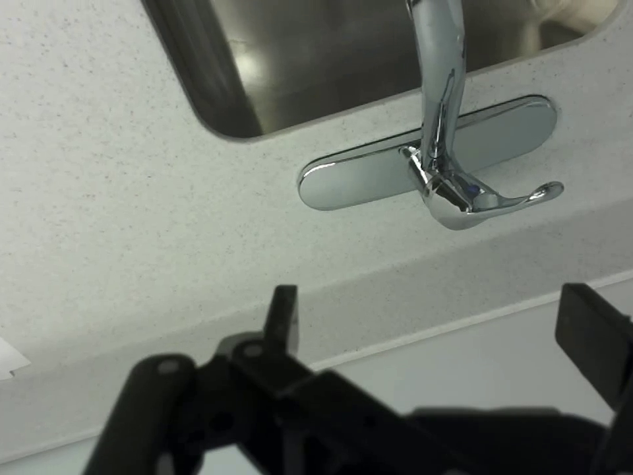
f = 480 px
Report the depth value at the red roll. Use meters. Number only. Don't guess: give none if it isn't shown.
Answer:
none
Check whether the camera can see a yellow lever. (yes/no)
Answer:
No
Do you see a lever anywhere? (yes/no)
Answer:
Yes
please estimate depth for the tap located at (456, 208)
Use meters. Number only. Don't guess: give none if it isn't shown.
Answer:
0.382
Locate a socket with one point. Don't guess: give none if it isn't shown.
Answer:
none
